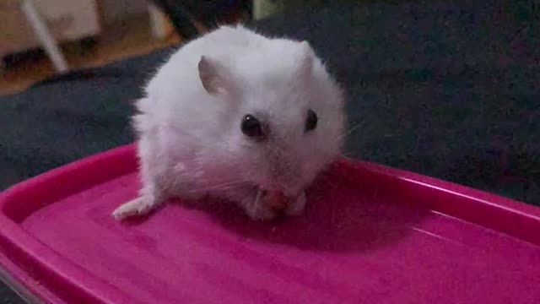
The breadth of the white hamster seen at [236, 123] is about 5.6 centimeters.
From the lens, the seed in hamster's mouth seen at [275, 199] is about 36.7 centimeters away.
